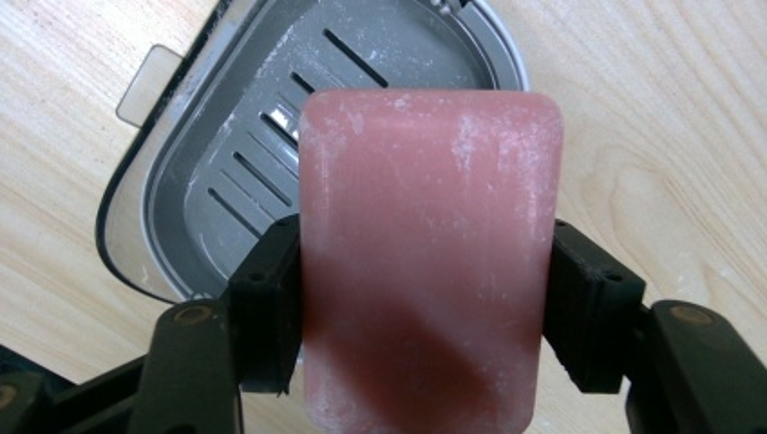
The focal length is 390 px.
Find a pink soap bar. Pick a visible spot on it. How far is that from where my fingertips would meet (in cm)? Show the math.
Where the fingertips would meet: at (413, 239), depth ~ 11.2 cm
Pink soap bar: at (429, 163), depth ~ 7.3 cm
Ahead = object depth - fingertip depth = 7.3 - 11.2 = -3.9 cm
Right of the fingertips ~ 0.0 cm
Down from the fingertips ~ -1.6 cm
Straight-line distance = sqrt(ahead**2 + right**2 + down**2) = sqrt((-3.9)**2 + 0.0**2 + (-1.6)**2) = 4.2 cm
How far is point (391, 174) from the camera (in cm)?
7.4
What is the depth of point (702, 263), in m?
0.185
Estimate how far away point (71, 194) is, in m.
0.162
